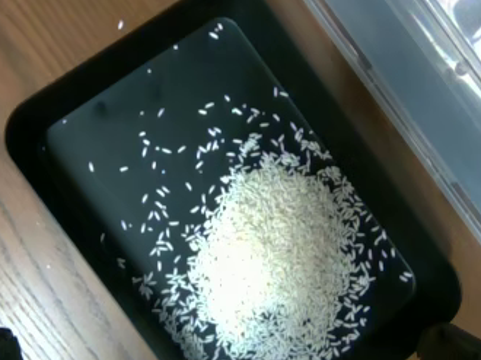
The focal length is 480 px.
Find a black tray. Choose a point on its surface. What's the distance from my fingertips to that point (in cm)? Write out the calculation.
Where the fingertips would meet: at (213, 352), depth ≈ 9.5 cm
Black tray: at (76, 124), depth ≈ 32.1 cm
Ahead = object depth - fingertip depth = 32.1 - 9.5 = 22.6 cm
Right of the fingertips ≈ -9.5 cm
Down from the fingertips ≈ -7.4 cm
Distance = sqrt(ahead^2 + right^2 + down^2) = sqrt(22.6^2 + (-9.5)^2 + (-7.4)^2) = 25.6 cm
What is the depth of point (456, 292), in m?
0.32
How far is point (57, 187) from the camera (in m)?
0.32
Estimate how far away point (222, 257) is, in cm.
32.8
